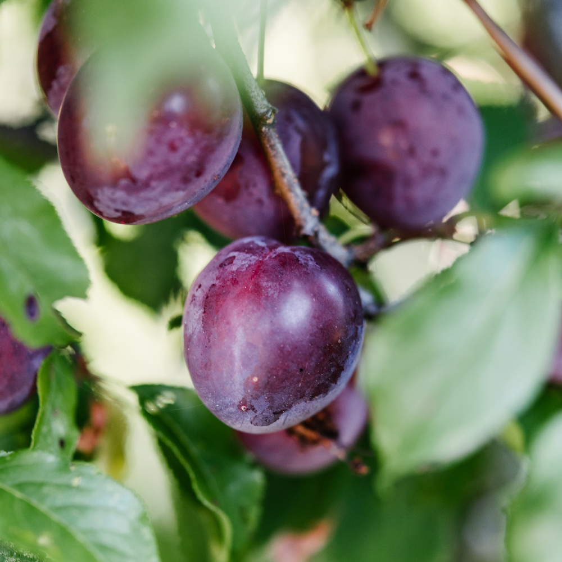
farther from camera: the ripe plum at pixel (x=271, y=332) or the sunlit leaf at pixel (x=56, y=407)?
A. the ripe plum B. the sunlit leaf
B
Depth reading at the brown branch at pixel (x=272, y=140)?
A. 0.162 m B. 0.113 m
A
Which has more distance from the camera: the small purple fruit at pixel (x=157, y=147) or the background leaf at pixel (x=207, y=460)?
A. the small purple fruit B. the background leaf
B
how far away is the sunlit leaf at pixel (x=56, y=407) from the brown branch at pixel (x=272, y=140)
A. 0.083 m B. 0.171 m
A
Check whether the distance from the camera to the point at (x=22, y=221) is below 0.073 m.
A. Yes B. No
B
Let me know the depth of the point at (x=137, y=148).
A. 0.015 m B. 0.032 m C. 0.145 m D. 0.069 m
C
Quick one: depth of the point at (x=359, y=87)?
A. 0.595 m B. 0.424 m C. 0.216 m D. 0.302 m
C
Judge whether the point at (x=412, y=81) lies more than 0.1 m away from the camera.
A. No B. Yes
B
